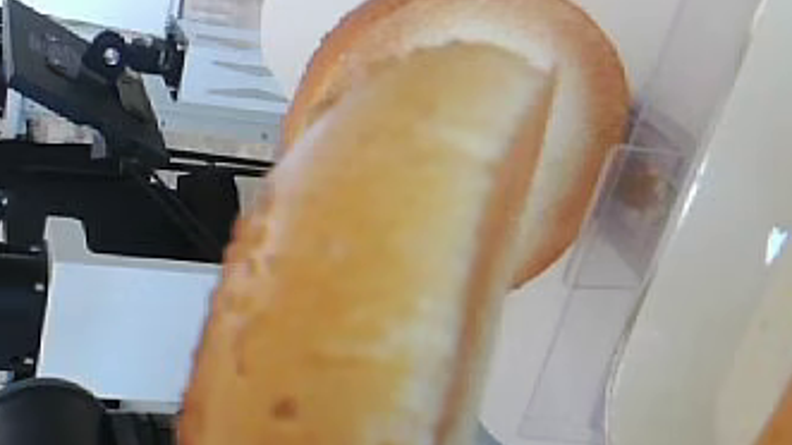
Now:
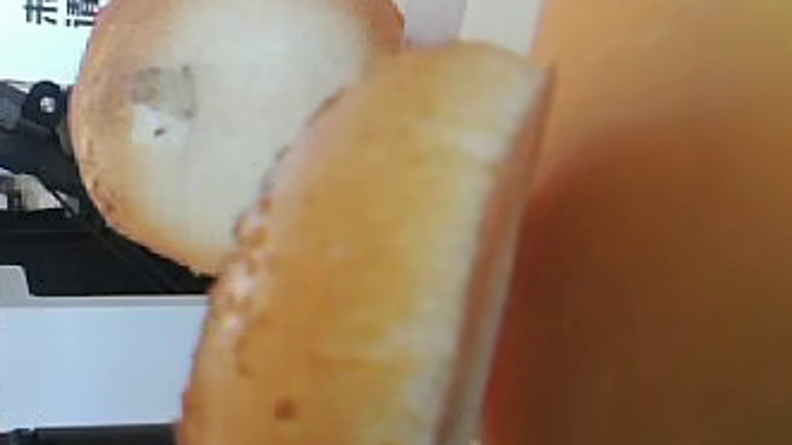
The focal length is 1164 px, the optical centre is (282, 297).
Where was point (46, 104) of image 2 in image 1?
[110, 56]
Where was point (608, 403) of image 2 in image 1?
out of view
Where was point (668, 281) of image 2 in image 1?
out of view
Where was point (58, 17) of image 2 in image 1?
out of view
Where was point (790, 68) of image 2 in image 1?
out of view
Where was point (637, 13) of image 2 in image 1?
out of view
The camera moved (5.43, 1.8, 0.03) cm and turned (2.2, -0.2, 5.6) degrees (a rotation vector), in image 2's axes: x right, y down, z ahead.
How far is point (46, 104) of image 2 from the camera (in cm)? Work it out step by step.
In image 1: (110, 56)
Lens distortion: small
With the camera's turn undone = (110, 56) rotated by (-2.2, 0.2, -5.6) degrees = (95, 120)
Parallax in x = 95 - 46 = 49 px
Pixels from centre = 95 - 282 = -187 px
Depth = (focal length · move right - pixels from centre · move ahead) / parallax = (1164 · 5.43 - (-187) · 0.03) / 49 = (6320.52 - (-5.61)) / 49 = 6326.13 / 49 = 129.1 cm
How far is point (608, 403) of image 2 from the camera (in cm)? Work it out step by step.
In image 1: out of view, so can't triangulate
Estimated depth ≈ 15.5 cm
